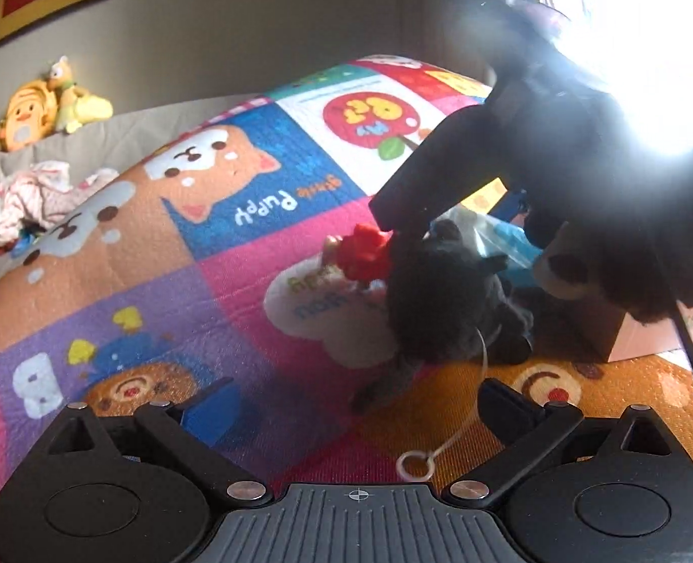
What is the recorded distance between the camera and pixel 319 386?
0.702 feet

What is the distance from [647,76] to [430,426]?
2837 millimetres

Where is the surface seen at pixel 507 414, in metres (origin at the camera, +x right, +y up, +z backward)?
(0.050, -0.042, -0.106)

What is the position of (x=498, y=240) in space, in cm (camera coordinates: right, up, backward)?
(11.0, 3.0, -25.9)

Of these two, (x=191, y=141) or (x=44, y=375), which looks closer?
(x=44, y=375)

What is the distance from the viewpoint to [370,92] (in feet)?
1.64

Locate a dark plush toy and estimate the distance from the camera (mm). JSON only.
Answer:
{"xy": [447, 303], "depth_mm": 204}

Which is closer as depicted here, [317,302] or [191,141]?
[317,302]

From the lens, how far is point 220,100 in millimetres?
998

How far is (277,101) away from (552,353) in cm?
44.2

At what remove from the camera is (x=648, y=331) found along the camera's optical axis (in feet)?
0.65

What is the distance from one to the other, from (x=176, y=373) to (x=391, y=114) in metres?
0.42

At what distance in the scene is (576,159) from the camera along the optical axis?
0.12 metres

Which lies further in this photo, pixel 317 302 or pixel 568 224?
pixel 317 302

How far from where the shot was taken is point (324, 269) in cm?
33.0

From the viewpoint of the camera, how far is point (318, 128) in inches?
17.35

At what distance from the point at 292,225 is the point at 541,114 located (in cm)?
26.1

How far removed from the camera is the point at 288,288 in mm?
306
